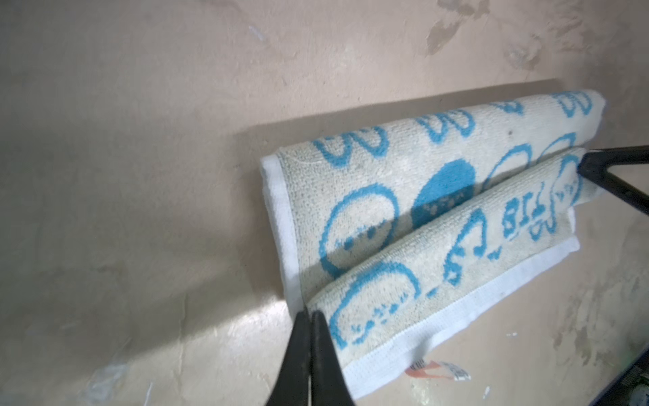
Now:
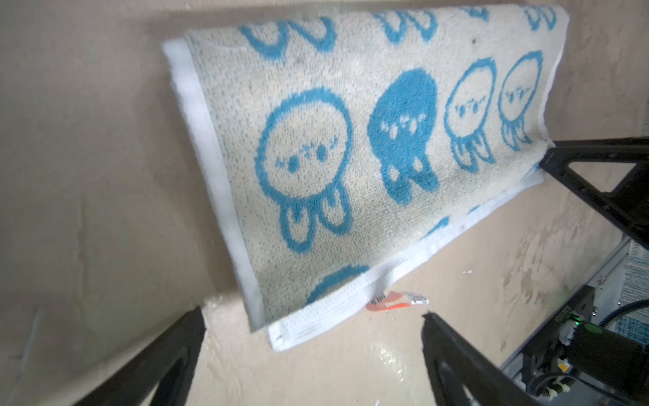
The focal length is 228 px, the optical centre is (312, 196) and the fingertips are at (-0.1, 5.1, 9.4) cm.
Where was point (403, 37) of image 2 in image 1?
[444, 137]
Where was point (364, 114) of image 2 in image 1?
[410, 199]
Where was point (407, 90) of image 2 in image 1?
[448, 177]
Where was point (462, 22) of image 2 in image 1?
[498, 119]
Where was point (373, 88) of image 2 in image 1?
[418, 179]
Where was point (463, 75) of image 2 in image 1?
[501, 160]
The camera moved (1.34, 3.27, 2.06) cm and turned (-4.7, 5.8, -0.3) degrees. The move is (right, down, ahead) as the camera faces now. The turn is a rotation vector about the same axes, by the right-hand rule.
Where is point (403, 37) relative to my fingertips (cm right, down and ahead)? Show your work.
Match in image 1: (444, 137)
Lens distortion: small
Without the rotation = (444, 137) rotated by (4.7, -5.8, 0.3) degrees = (418, 121)
Parallax in y = 121 - 37 = 84 px
Pixels from centre = 121 - 196 = -75 px
Depth = (focal length × move down - pixels from centre × move ahead) / parallax = (228 × 3.27 - (-75) × 2.06) / 84 = (745.56 - (-154.5)) / 84 = 900.06 / 84 = 10.7 cm
Right of the camera ≈ 4.3 cm
Down from the camera ≈ -7.0 cm
Offset = (right, down, depth) - fingertips = (4.3, -7.0, 10.7) - (-0.1, 5.1, 9.4) = (4.4, -12.1, 1.3) cm
Is that point where the fingertips would close? no
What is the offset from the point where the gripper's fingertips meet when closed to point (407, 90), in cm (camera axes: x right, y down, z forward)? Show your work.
Match in image 1: (448, 177)
Lens distortion: small
Without the rotation = (448, 177) rotated by (4.7, -5.8, 0.3) degrees = (420, 160)
Parallax in y = 160 - 90 = 70 px
Pixels from centre = 160 - 196 = -36 px
Depth = (focal length × move down - pixels from centre × move ahead) / parallax = (228 × 3.27 - (-36) × 2.06) / 70 = (745.56 - (-74.16)) / 70 = 819.72 / 70 = 11.7 cm
Right of the camera ≈ 4.9 cm
Down from the camera ≈ -5.1 cm
Offset = (right, down, depth) - fingertips = (4.9, -5.1, 11.7) - (-0.1, 5.1, 9.4) = (5.0, -10.2, 2.3) cm
Is that point where the fingertips would close? no
